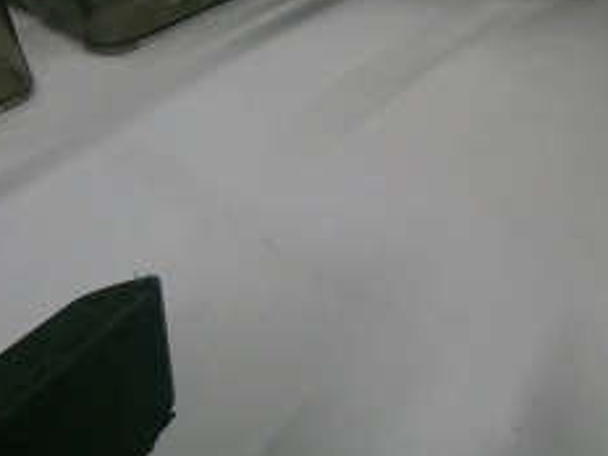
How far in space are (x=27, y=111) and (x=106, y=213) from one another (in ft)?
0.17

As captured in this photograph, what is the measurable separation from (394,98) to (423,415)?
0.408 ft

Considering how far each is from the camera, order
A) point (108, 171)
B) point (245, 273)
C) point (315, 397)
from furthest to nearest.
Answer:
point (108, 171) → point (245, 273) → point (315, 397)

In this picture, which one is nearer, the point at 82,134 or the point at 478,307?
the point at 478,307

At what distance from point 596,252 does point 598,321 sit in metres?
0.03

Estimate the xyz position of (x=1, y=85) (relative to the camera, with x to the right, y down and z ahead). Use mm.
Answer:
(-90, -43, 191)

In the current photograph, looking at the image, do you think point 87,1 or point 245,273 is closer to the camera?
point 245,273

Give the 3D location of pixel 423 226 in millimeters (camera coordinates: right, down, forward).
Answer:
(36, 0, 169)

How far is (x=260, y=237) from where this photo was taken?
164mm

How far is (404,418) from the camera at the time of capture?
128mm

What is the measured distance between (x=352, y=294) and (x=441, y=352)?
0.03 meters

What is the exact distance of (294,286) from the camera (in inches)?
6.01

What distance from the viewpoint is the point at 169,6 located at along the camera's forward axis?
0.23m

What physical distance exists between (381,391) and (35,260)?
9.4 cm

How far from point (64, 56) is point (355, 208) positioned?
121 millimetres

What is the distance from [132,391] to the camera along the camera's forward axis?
78 millimetres

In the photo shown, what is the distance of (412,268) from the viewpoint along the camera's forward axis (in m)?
0.16

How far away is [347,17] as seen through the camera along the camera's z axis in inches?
9.83

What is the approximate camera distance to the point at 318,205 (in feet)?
0.57

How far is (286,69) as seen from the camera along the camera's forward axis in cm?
22.1

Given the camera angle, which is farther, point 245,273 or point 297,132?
point 297,132

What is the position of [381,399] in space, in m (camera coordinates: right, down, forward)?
(0.018, 0.040, 0.131)

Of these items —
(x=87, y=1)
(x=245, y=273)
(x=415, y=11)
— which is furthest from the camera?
(x=415, y=11)
